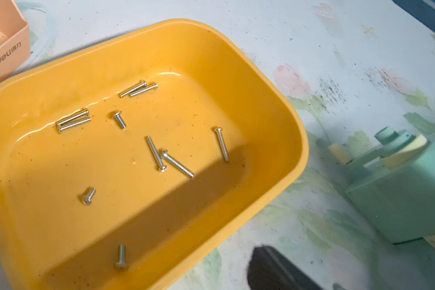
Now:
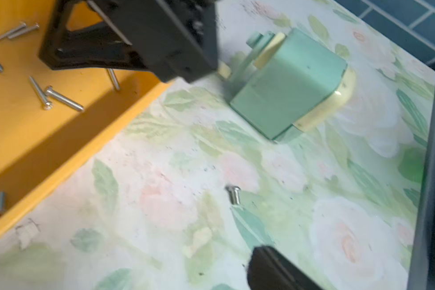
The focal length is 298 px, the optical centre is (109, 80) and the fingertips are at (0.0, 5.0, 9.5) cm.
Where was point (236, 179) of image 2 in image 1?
[345, 280]
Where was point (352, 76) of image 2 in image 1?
out of view
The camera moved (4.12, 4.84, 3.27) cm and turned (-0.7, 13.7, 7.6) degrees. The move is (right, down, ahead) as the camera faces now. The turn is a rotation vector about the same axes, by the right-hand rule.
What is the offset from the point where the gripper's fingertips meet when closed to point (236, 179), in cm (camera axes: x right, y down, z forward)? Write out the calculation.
In image 1: (345, 280)
Lens distortion: small, but non-square pixels can throw off triangulation
Depth ≈ 25.6 cm
Right of the camera ≈ 10.9 cm
Down from the camera ≈ 7.9 cm
Offset = (right, down, depth) - fingertips = (10.9, 7.9, 25.6) - (0.0, 5.0, 9.5) = (10.9, 2.9, 16.1) cm
Between the fingers? no
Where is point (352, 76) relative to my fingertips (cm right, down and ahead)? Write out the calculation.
In image 1: out of view, so can't triangulate
Depth ≈ 24.5 cm
Right of the camera = (x - centre x) * depth / focal length = (352 - 109) * 24.5 / 298 = 20.0 cm
Down from the camera = (y - centre y) * depth / focal length = (76 - 80) * 24.5 / 298 = -0.3 cm
Offset = (right, down, depth) - fingertips = (20.0, -0.3, 24.5) - (0.0, 5.0, 9.5) = (20.0, -5.3, 15.0) cm
Between the fingers? no
